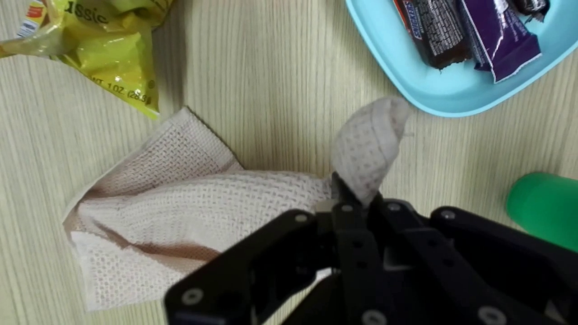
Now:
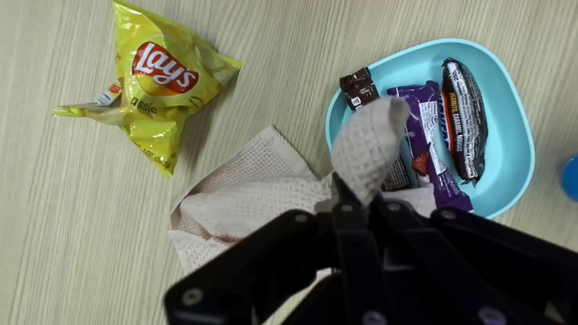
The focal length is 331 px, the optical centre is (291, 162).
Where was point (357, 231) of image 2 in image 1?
on the gripper
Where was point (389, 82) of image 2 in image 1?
out of view
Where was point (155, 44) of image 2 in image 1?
out of view
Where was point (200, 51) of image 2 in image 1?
out of view
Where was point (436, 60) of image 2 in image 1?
out of view
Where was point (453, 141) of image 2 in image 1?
out of view
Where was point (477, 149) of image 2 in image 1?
out of view
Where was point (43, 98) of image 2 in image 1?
out of view
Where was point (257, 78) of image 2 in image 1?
out of view
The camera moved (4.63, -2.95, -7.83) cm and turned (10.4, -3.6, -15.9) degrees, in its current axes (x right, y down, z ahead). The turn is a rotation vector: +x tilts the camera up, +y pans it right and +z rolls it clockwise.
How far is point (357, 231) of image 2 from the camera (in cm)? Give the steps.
Match in image 1: it moves with the camera, so can't triangulate
Depth: about 10.7 cm
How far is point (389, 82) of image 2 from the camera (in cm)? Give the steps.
Match in image 1: out of view, so can't triangulate
Depth: about 35.4 cm
